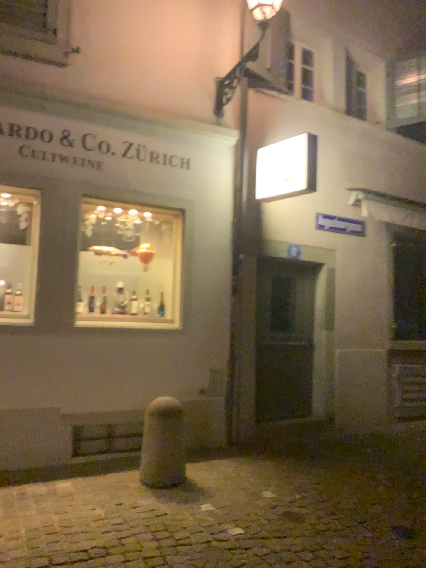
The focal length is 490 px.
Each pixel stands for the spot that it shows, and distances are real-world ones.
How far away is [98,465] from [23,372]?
1084mm

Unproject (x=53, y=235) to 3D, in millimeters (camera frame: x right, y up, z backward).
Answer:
(-1492, 449, -4548)

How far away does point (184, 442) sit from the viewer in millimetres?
4894

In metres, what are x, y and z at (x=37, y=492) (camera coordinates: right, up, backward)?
(-1.35, -1.60, -3.76)

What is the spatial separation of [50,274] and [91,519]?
2.18 m

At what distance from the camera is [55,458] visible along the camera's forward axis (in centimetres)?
445

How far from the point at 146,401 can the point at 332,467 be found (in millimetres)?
1891

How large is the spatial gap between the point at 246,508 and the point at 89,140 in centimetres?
354

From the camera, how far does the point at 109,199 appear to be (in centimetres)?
480

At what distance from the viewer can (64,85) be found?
451 centimetres

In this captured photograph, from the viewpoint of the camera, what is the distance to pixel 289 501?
12.5ft

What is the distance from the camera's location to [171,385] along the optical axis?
4963mm

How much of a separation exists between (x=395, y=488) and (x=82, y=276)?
3436mm

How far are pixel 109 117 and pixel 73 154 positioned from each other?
1.79 ft

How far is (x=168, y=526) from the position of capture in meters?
3.32

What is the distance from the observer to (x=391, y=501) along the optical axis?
392cm

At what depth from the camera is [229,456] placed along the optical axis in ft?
16.0

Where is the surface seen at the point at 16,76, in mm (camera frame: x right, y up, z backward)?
(-1744, 1840, -4320)
